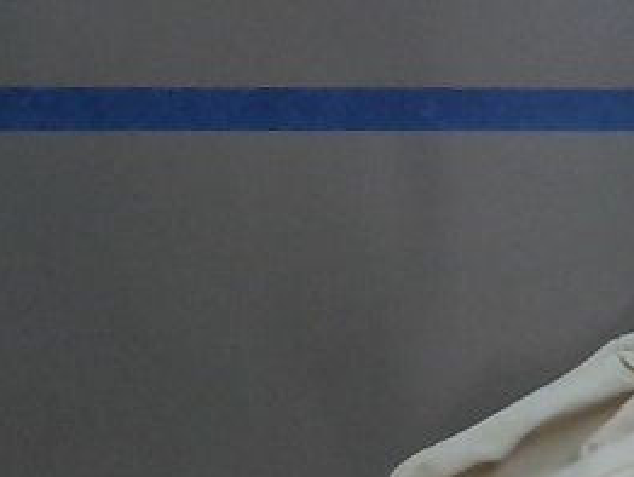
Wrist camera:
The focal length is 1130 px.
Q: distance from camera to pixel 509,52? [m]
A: roughly 0.254 metres
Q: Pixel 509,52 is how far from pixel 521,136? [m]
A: roughly 0.020 metres
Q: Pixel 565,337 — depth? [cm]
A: roughly 24.3 centimetres
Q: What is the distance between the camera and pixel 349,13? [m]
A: roughly 0.259 metres
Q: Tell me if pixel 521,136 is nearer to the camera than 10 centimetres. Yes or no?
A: no
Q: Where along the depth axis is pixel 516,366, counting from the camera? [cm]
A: roughly 24.3 centimetres
